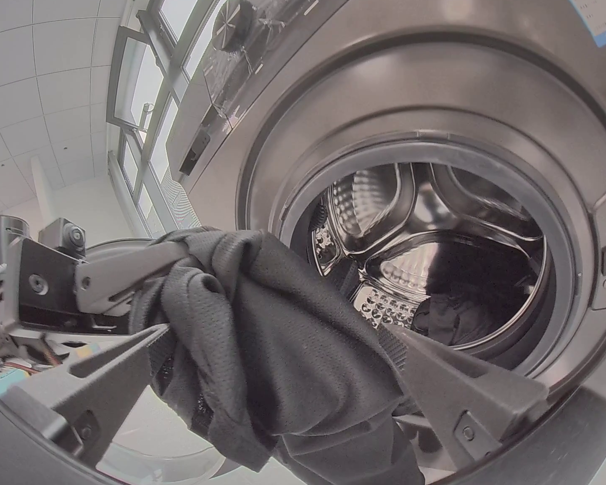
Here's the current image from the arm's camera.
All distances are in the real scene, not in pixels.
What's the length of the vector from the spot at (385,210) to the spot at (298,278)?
16.5 inches.
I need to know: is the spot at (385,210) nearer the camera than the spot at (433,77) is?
No.
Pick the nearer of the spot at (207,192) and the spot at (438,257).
The spot at (207,192).
